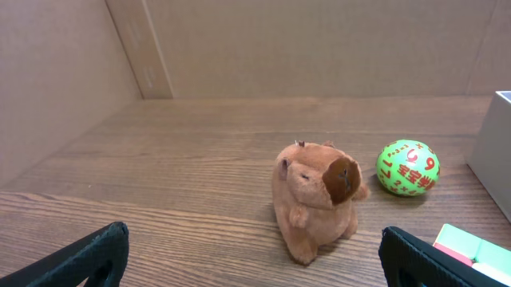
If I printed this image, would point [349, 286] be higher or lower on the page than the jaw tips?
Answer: lower
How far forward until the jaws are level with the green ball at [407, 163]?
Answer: 17.1 cm
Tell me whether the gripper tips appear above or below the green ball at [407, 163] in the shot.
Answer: below
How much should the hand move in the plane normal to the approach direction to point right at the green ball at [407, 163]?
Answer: 16.4 cm right / 6.8 cm down
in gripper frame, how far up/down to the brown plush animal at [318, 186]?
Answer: 5.2 cm down
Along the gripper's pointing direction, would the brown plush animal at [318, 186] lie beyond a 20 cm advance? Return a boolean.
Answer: false
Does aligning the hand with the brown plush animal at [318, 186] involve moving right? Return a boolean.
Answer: true
